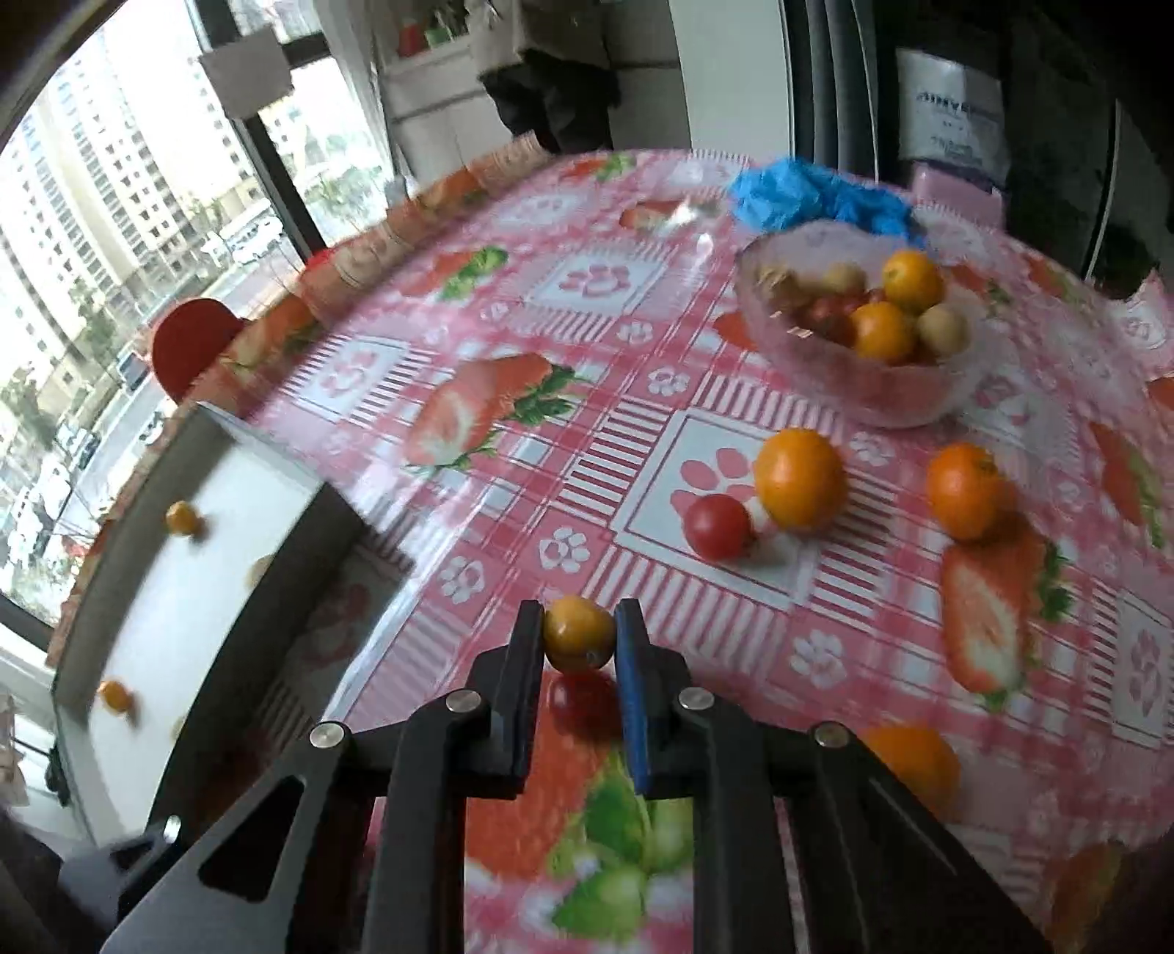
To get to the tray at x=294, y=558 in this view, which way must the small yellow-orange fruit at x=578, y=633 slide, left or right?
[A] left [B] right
A
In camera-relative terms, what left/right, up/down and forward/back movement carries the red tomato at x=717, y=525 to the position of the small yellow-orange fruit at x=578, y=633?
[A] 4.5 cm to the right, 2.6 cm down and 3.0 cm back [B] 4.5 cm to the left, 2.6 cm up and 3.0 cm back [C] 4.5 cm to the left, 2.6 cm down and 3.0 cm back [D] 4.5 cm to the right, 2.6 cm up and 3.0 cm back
C
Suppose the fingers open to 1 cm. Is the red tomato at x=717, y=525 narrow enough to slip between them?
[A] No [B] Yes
A
